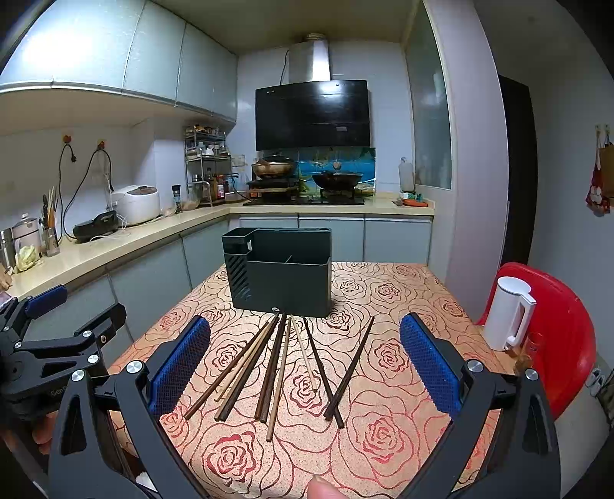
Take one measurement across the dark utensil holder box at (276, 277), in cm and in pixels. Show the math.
True size ≈ 16.6 cm
Opposite edges: (276, 311), (277, 228)
Apparent size = √((277 − 276)² + (311 − 228)²) = 83 px
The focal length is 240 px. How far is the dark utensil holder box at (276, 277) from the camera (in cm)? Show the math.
Distance = focal length × true size / apparent size = 240 × 16.6 / 83 = 48.0 cm
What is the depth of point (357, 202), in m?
1.344
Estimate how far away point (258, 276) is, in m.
0.452
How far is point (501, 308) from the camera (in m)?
0.536
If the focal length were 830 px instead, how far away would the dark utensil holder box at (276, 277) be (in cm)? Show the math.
Distance = focal length × true size / apparent size = 830 × 16.6 / 83 = 166.0 cm
